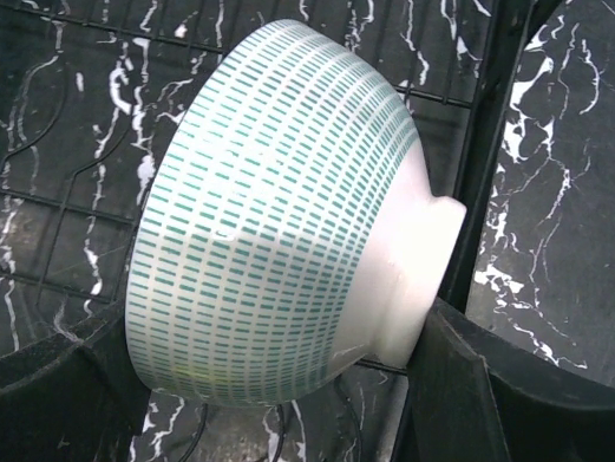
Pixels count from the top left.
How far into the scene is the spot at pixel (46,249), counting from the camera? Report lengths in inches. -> 10.1 inches
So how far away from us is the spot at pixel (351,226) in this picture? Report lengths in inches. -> 4.3 inches
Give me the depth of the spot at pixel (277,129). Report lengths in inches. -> 4.1 inches
